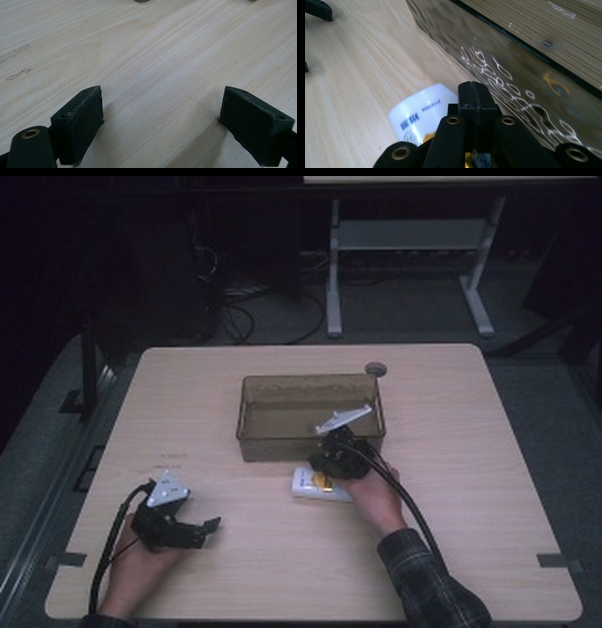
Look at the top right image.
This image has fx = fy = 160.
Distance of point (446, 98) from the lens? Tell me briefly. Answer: Point (446, 98) lies at roughly 0.118 m from the camera.
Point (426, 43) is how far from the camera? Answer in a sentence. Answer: From where the picture was taken, point (426, 43) is about 0.181 m away.
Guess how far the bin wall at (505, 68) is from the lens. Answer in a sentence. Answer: From the lens, the bin wall at (505, 68) is about 0.098 m away.
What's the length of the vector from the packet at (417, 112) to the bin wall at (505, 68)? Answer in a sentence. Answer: The straight-line distance between the packet at (417, 112) and the bin wall at (505, 68) is 0.064 m.
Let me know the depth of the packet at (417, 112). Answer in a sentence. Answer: The image puts the packet at (417, 112) at a depth of 0.110 m.
